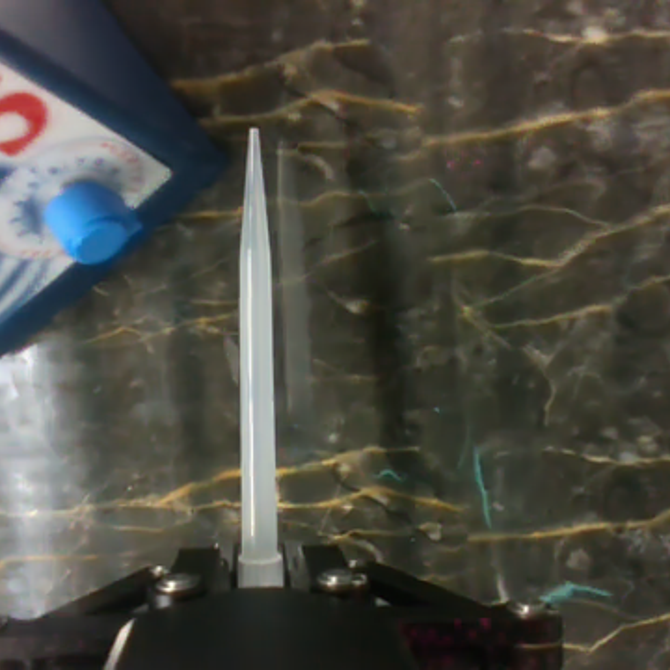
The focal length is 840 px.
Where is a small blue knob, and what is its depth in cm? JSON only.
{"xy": [92, 222], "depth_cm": 23.4}
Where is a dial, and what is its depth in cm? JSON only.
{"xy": [101, 159], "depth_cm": 24.0}
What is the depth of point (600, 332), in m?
0.300
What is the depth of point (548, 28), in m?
0.285
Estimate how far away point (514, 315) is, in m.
0.303
